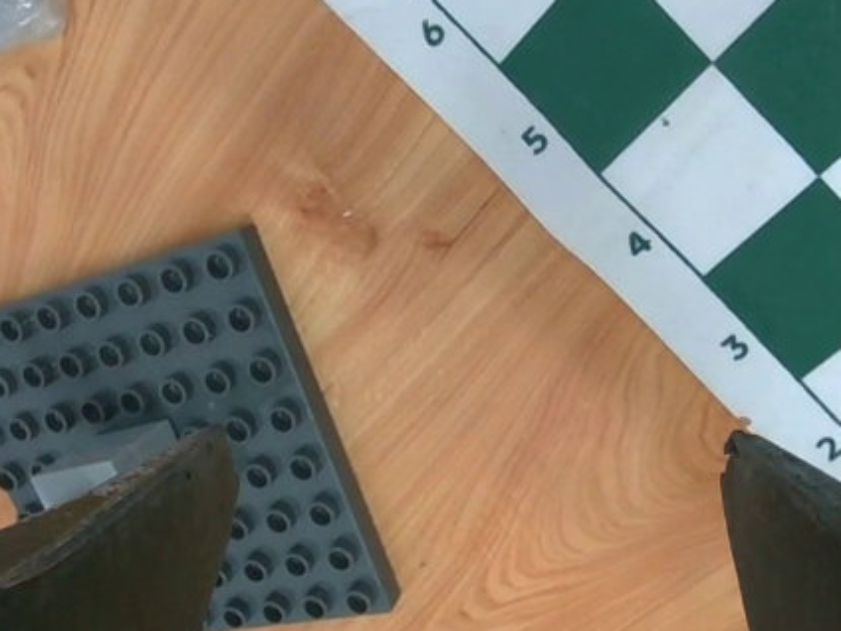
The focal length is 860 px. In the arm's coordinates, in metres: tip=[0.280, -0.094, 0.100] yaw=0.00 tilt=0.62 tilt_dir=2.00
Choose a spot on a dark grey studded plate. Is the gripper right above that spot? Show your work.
Dark grey studded plate: pixel (254, 399)
Going straight down, the gripper lands at: (572, 309)
Gap right in the picture: about -0.093 m
Gap up in the picture: about -0.034 m
Picture right, in the arm's axes = (cos(yaw), sin(yaw)) = (cos(0.00), sin(0.00)) = (1.000, 0.000)
Picture up, in the arm's axes = (-sin(yaw), cos(yaw)) = (0.000, 1.000)
Move = gap right * picture right + gap up * picture up = -0.093 * (1.000, 0.000) + (-0.034) * (0.000, 1.000) = (-0.093, -0.034) m
New position = tip + move = (0.280, -0.094) + (-0.093, -0.034) = (0.187, -0.128) m
Distance to move = sqrt((-0.093)^2 + (-0.034)^2) = 0.099 m
Lined up (within 0.02 m)? 0.099 >= 0.02, so no
